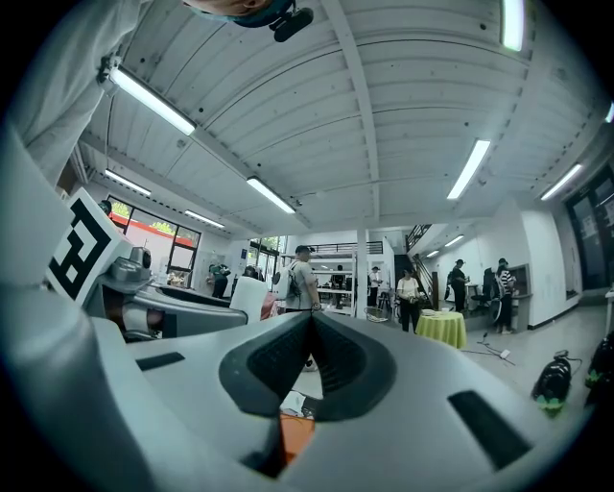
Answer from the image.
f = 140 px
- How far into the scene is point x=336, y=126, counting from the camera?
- Point x=336, y=126 appears at a camera distance of 4.8 ft.
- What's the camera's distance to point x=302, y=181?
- The distance from the camera to point x=302, y=181 comes out to 8.3 ft.
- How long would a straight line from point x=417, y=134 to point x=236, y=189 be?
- The distance separating point x=417, y=134 and point x=236, y=189 is roughly 10.9 ft.
